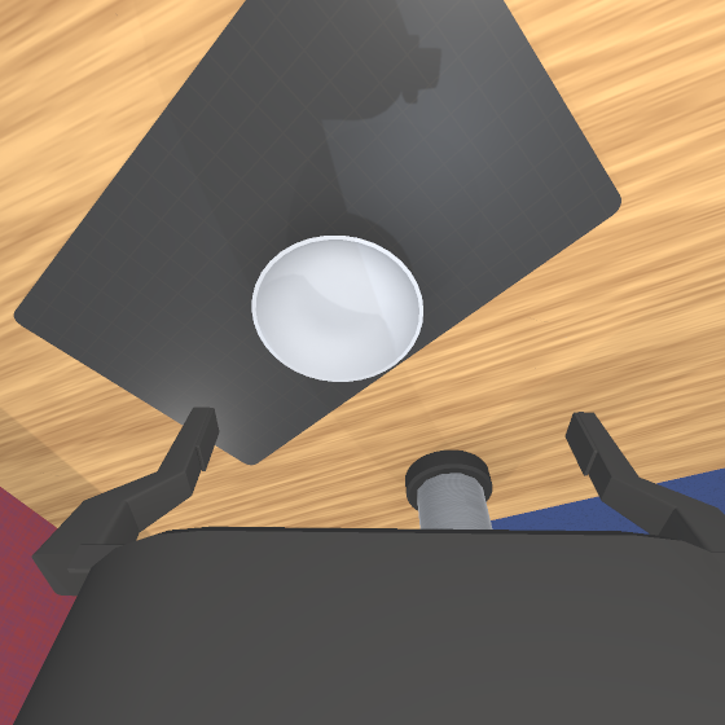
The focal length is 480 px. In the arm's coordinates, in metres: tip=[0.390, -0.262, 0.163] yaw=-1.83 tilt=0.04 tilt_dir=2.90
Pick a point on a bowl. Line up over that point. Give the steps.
Bowl: at (337, 308)
Going straight down, the gripper lands at: (377, 178)
Offset right in the image ~ -0.028 m
Offset up in the image ~ -0.100 m
Image right, in the arm's axes = (cos(yaw), sin(yaw)) = (cos(-1.83), sin(-1.83)) = (-0.256, -0.967)
Image up, in the arm's axes = (-sin(yaw), cos(yaw)) = (0.967, -0.256)
Move = offset right * image right + offset up * image up = -0.028 * (-0.256, -0.967) + (-0.100) * (0.967, -0.256) = (-0.090, 0.053) m
New position = tip + move = (0.390, -0.262) + (-0.090, 0.053) = (0.300, -0.209) m
Distance to move = sqrt((-0.090)**2 + 0.053**2) = 0.104 m
Lined up before the move (within 0.02 m)? 0.104 >= 0.02, so no
